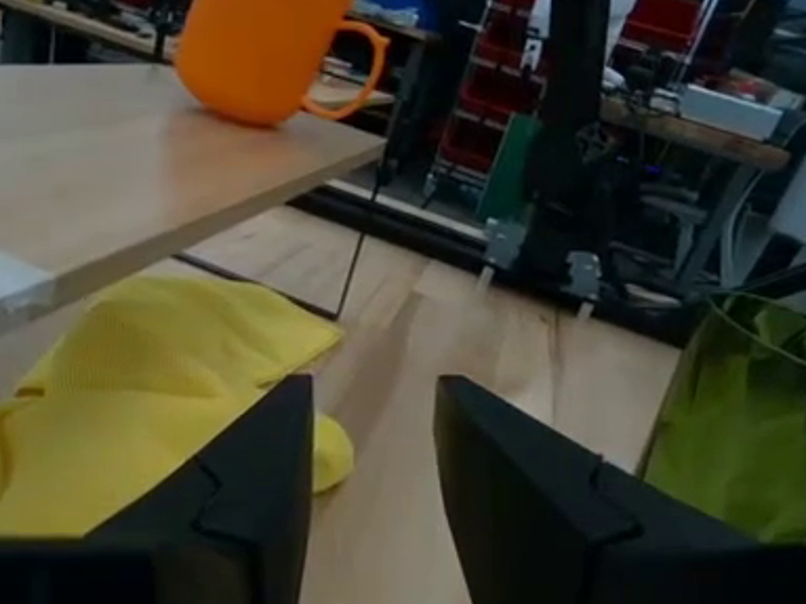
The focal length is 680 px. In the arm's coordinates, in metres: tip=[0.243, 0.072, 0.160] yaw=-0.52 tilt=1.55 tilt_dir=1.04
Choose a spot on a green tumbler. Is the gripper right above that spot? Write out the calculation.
Green tumbler: at (798, 407)
Going straight down, the gripper lands at: (337, 554)
Offset right in the picture ≈ 0.188 m
Offset up in the picture ≈ 0.132 m
Picture right, in the arm's axes = (cos(yaw), sin(yaw)) = (cos(-0.52), sin(-0.52)) = (0.868, -0.497)
Picture up, in the arm's axes = (-sin(yaw), cos(yaw)) = (0.497, 0.868)
Move = offset right × picture right + offset up × picture up = 0.188 × (0.868, -0.497) + 0.132 × (0.497, 0.868) = (0.229, 0.021) m
Goal = tip + move = (0.243, 0.072) + (0.229, 0.021) = (0.472, 0.093) m
Distance to move = √(0.229² + 0.021²) = 0.230 m
Lined up (within 0.02 m)? 0.230 ≥ 0.02, so no
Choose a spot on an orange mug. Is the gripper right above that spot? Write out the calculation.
Orange mug: at (266, 22)
Going straight down, the gripper lands at: (337, 554)
Offset right in the picture ≈ -0.058 m
Offset up in the picture ≈ 0.321 m
Picture right, in the arm's axes = (cos(yaw), sin(yaw)) = (cos(-0.52), sin(-0.52)) = (0.868, -0.497)
Picture up, in the arm's axes = (-sin(yaw), cos(yaw)) = (0.497, 0.868)
Move = offset right × picture right + offset up × picture up = -0.058 × (0.868, -0.497) + 0.321 × (0.497, 0.868) = (0.109, 0.307) m
Goal = tip + move = (0.243, 0.072) + (0.109, 0.307) = (0.352, 0.379) m
Distance to move = √(0.109² + 0.307²) = 0.326 m
Lined up (within 0.02 m)? 0.326 ≥ 0.02, so no
